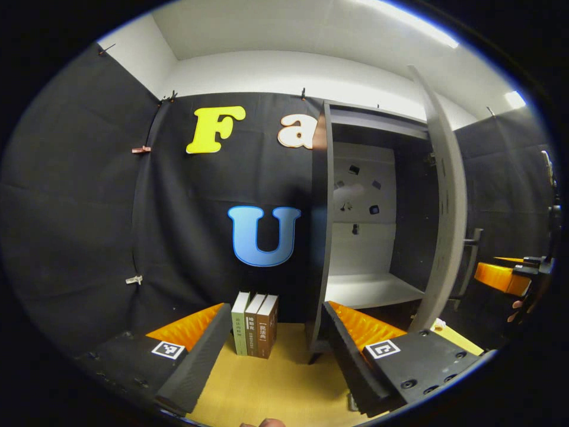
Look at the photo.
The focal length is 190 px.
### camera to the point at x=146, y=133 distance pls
Maybe 70.4 centimeters.

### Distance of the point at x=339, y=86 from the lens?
I'd estimate 94.1 centimeters.

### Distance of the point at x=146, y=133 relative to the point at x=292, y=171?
About 80.5 centimeters apart.

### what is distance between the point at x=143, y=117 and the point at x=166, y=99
About 24.4 centimeters apart.

